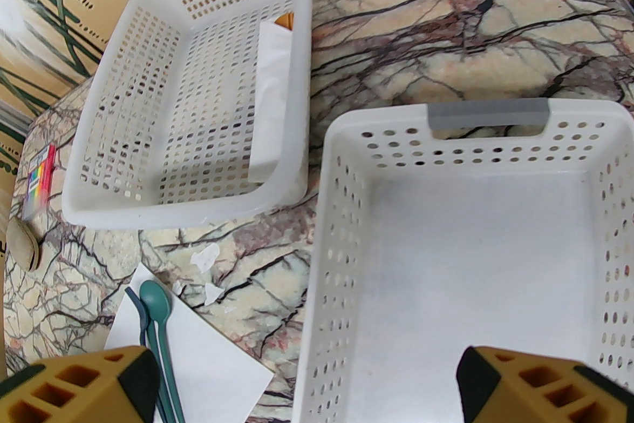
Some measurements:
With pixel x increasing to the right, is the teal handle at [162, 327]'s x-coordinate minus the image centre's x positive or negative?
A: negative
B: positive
A

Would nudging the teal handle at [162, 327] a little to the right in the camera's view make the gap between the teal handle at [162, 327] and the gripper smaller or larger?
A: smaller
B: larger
A

